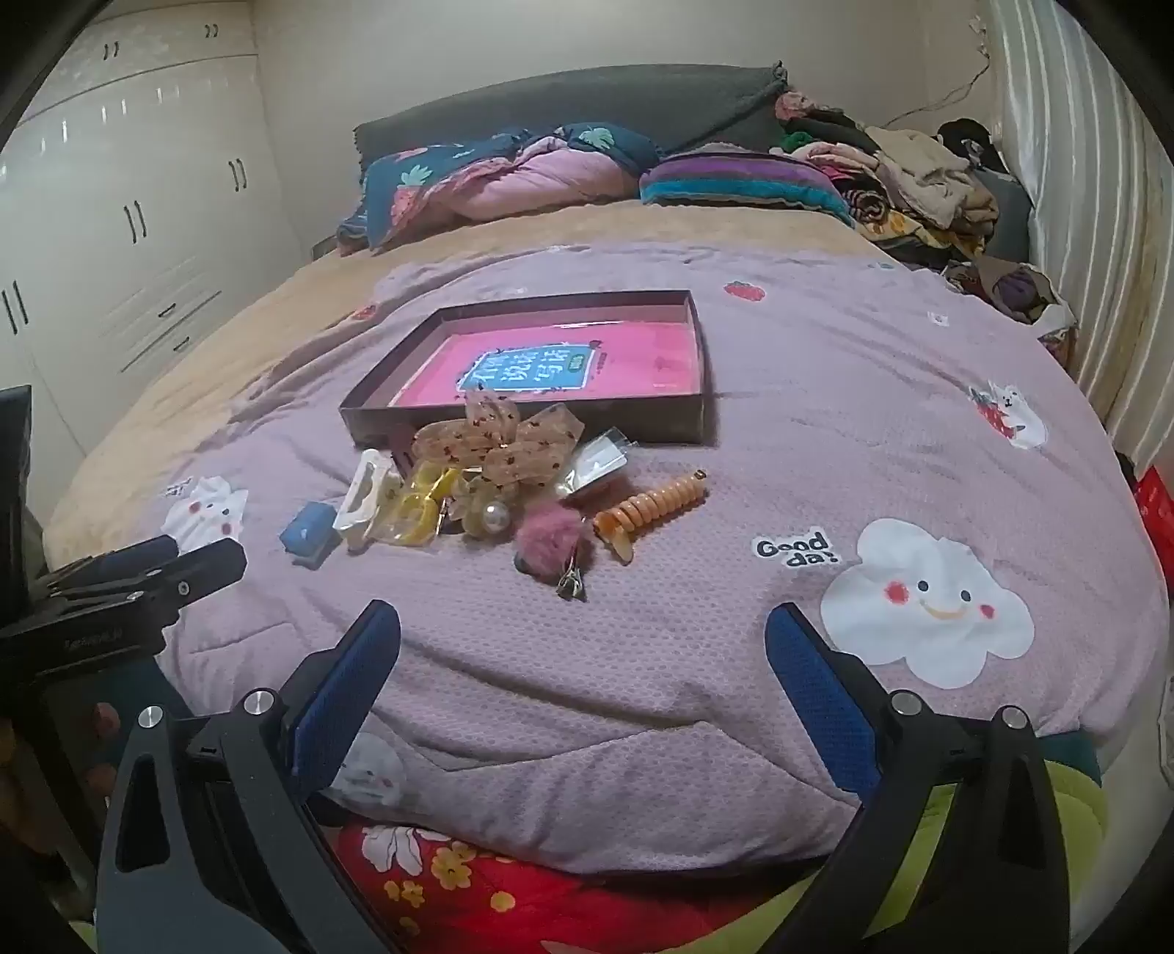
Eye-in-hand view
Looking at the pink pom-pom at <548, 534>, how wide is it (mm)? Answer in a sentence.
The breadth of the pink pom-pom at <548, 534> is about 32 mm.
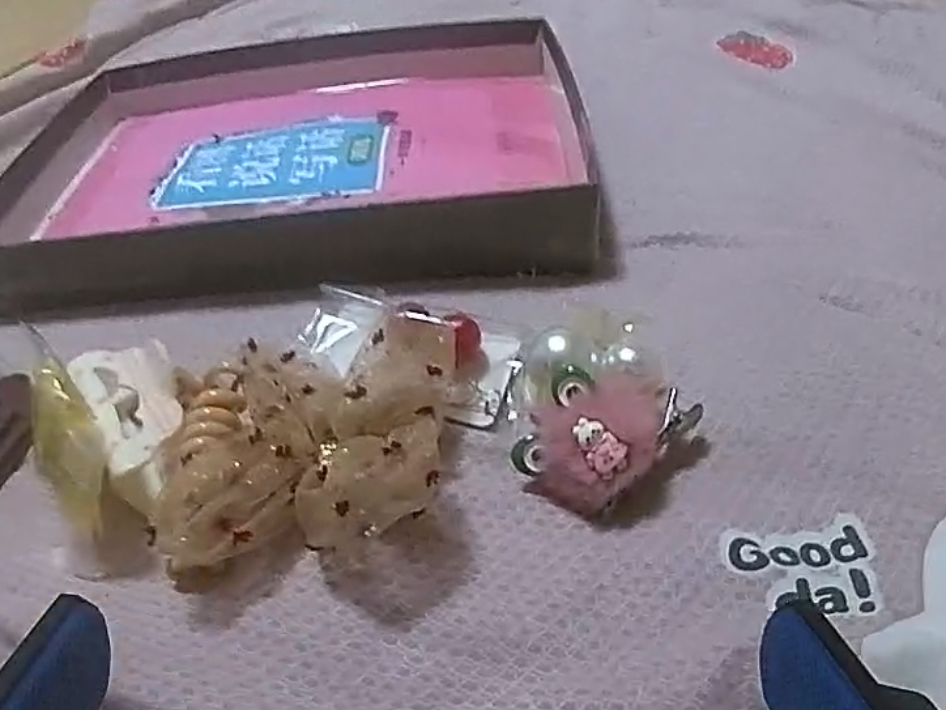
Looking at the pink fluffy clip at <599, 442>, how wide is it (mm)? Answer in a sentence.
The breadth of the pink fluffy clip at <599, 442> is about 38 mm.
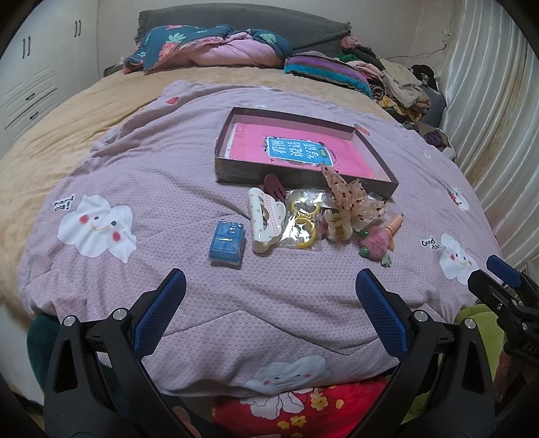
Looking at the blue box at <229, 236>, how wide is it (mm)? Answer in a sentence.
The breadth of the blue box at <229, 236> is about 32 mm.
